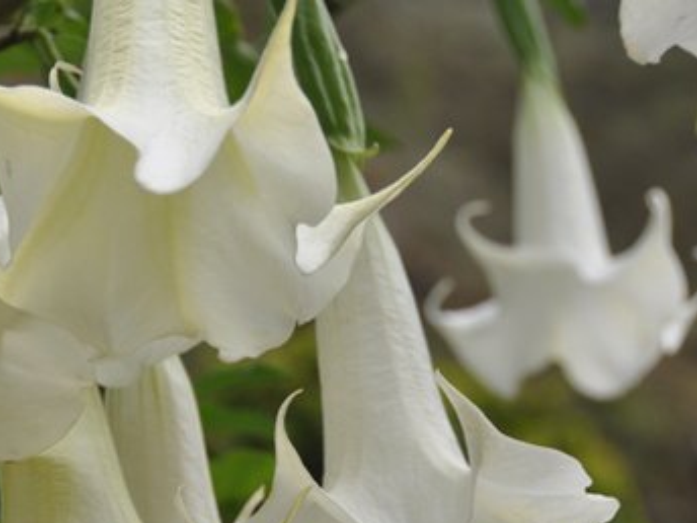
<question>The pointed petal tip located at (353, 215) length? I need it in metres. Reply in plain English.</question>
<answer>The estimated length of the pointed petal tip located at (353, 215) is 0.071 m.</answer>
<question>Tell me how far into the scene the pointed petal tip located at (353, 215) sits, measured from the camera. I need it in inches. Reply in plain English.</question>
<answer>In this image, the depth of the pointed petal tip located at (353, 215) is roughly 39.8 in.</answer>
